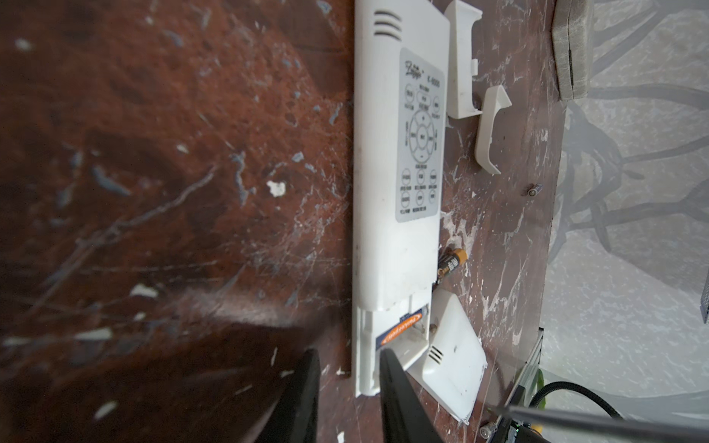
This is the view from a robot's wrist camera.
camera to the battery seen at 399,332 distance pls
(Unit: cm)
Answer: 11.9 cm
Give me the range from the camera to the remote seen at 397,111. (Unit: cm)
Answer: 9.3 cm
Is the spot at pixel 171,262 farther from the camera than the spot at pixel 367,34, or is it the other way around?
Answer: The spot at pixel 367,34
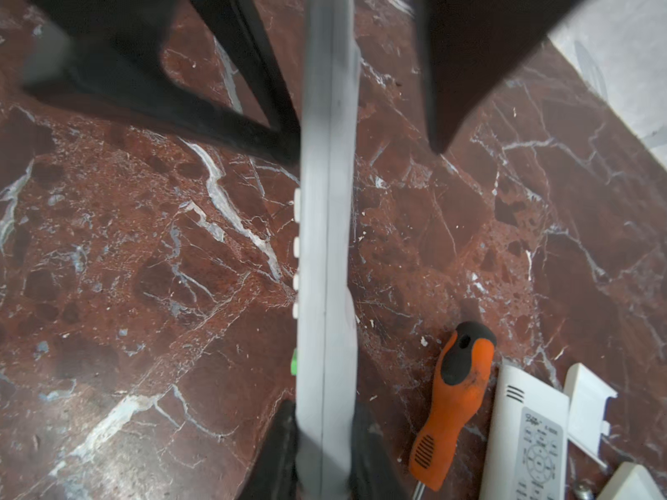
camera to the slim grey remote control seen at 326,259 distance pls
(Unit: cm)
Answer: 7.0 cm
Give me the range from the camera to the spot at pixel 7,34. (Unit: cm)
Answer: 18.6 cm
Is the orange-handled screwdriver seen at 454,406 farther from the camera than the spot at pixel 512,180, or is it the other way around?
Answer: The spot at pixel 512,180
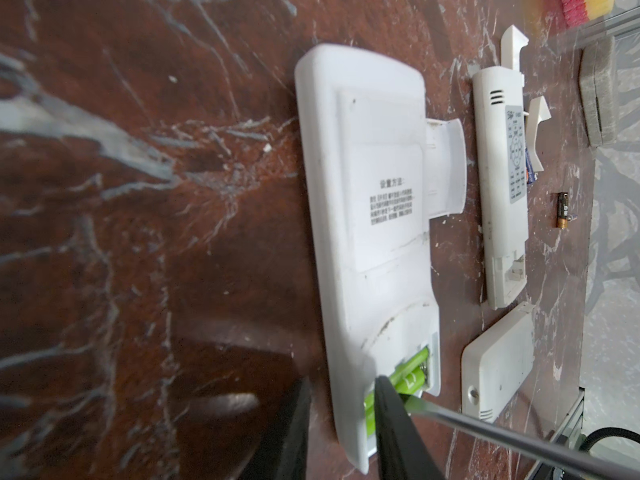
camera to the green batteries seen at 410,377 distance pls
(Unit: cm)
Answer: 11.3 cm
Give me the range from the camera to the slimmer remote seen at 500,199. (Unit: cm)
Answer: 17.1 cm
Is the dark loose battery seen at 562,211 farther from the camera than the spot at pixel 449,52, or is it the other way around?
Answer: The dark loose battery seen at 562,211
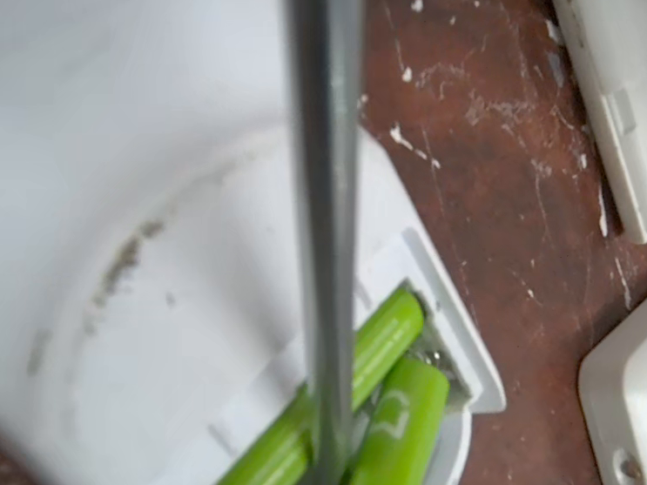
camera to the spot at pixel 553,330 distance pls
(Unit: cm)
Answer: 13.3 cm
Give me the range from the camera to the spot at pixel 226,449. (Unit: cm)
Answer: 6.6 cm
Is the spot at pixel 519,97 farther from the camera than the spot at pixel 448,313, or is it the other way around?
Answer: The spot at pixel 519,97
